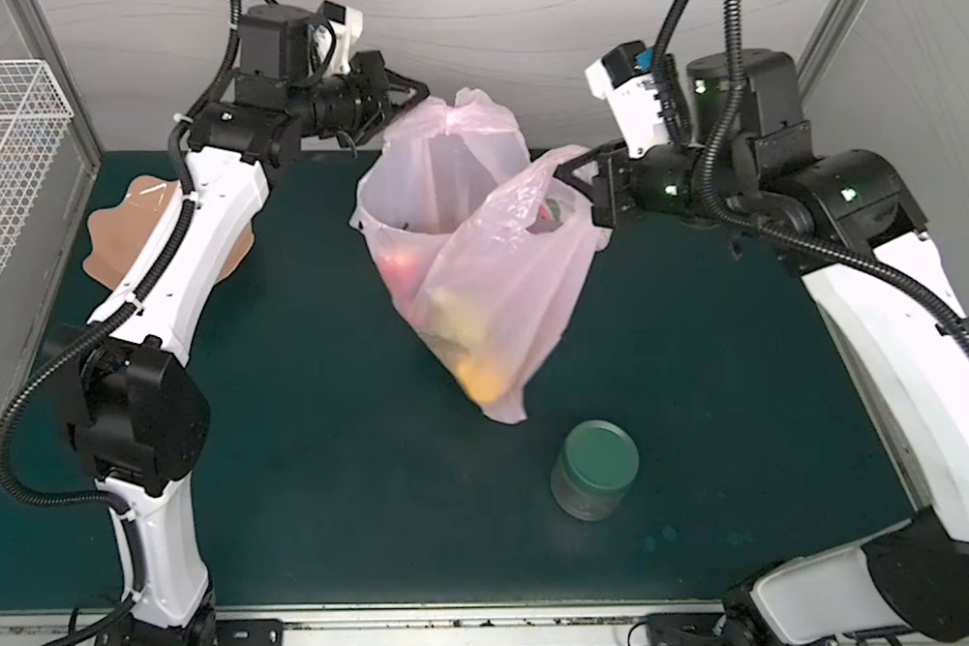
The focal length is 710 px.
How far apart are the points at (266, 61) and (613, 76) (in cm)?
30.2
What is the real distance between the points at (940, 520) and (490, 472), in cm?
51.8
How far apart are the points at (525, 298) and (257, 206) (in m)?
0.304
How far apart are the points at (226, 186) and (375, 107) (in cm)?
19.1
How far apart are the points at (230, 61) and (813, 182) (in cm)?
47.9
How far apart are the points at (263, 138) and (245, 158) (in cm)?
2.5
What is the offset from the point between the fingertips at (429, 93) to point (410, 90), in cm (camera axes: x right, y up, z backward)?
-2.1, 0.1, 1.0
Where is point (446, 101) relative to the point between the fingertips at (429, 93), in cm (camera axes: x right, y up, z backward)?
1.8, -1.3, 3.0
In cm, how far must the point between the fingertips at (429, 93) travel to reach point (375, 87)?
10.1
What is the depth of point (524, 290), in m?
0.747
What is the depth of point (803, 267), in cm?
46.5
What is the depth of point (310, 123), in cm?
69.1
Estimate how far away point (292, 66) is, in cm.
65.3
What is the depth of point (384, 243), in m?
0.818
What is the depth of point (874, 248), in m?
0.435
